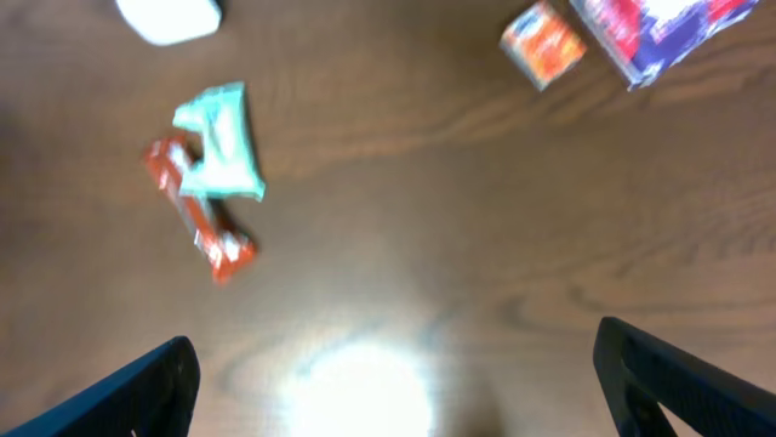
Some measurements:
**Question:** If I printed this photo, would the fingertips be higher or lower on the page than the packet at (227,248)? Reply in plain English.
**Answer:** The fingertips are lower in the photo.

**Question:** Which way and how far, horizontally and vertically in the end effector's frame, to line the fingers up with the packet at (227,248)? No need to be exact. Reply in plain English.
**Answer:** It's 171 millimeters left and 134 millimeters down in the gripper's frame.

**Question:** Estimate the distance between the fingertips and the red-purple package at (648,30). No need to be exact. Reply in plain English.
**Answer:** Close to 439 millimeters.

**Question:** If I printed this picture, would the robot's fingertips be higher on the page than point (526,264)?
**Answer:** No.

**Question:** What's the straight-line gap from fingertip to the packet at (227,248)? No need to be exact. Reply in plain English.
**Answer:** 367 millimeters from the fingertips.

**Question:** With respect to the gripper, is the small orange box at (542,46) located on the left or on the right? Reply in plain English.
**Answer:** Hmm, right.

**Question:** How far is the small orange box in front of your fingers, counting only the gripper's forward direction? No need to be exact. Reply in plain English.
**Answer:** It's 381 millimeters.

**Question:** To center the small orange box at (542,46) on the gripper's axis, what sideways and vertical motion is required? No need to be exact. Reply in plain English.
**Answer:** Shift 165 millimeters right and 63 millimeters up.

